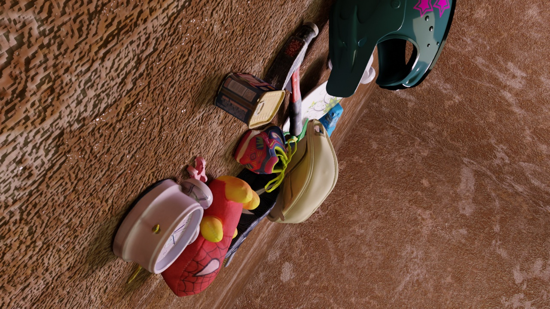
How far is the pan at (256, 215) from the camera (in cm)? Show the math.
Opposite edges: (286, 153), (224, 266)
True size ≈ 34.4 cm
Size in the image = √((286 - 224)² + (266 - 153)²) = 129 px
Focal length ≈ 390 px
Depth = focal length · true size / size in the image = 390 · 34.4 / 129 = 104.0 cm
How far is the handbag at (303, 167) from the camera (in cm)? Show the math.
Opposite edges: (318, 120), (271, 221)
True size ≈ 24.8 cm
Size in the image = √((318 - 271)² + (221 - 120)²) = 111 px
Depth = focal length · true size / size in the image = 390 · 24.8 / 111 = 87.1 cm
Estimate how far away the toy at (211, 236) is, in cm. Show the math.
Opposite edges: (243, 180), (175, 294)
True size ≈ 22.6 cm
Size in the image = √((243 - 175)² + (294 - 180)²) = 133 px
Depth = focal length · true size / size in the image = 390 · 22.6 / 133 = 66.3 cm
